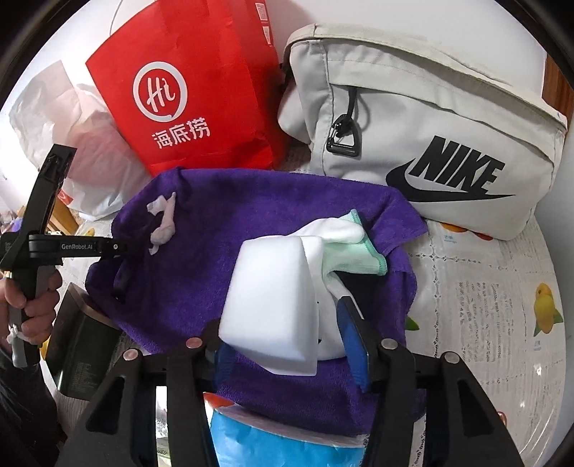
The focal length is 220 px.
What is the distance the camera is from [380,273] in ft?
0.49

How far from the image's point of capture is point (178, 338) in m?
0.17

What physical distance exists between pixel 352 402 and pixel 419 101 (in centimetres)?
22.2

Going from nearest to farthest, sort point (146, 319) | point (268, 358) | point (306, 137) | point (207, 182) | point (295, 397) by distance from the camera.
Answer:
point (268, 358) → point (295, 397) → point (146, 319) → point (306, 137) → point (207, 182)

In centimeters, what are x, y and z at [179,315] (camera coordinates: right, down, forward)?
(-10.8, 6.9, 18.6)

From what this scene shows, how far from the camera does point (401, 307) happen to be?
13.6 cm

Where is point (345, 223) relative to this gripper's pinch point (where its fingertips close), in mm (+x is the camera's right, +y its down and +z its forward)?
(41, -53, 39)

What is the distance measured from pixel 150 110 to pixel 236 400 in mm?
315

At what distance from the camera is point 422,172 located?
15.9 cm

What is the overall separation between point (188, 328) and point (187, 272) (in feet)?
0.20

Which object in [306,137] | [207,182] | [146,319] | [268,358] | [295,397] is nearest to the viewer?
[268,358]

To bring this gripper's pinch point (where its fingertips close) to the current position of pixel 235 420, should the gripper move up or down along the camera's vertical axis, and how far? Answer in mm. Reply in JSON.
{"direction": "down", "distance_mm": 60}

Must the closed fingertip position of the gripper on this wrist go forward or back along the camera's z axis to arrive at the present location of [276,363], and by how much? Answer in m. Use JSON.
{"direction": "back", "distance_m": 0.034}

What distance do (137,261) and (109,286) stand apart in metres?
0.06

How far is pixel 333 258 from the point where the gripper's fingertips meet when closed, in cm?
4.5

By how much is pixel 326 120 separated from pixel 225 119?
112 mm

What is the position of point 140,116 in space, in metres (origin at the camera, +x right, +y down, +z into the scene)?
(-0.200, -0.169, 0.204)

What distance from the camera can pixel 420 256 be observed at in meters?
0.19

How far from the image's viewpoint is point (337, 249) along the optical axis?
156 mm

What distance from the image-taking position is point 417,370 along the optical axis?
64mm

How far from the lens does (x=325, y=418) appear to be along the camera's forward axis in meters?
0.10

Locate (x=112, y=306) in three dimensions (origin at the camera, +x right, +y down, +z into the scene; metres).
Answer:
(-0.192, 0.066, 0.172)

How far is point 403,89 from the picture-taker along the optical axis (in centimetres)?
12.5

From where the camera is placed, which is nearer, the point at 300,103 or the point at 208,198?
the point at 300,103

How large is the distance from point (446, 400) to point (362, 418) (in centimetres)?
7.9

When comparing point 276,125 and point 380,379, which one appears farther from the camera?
point 276,125
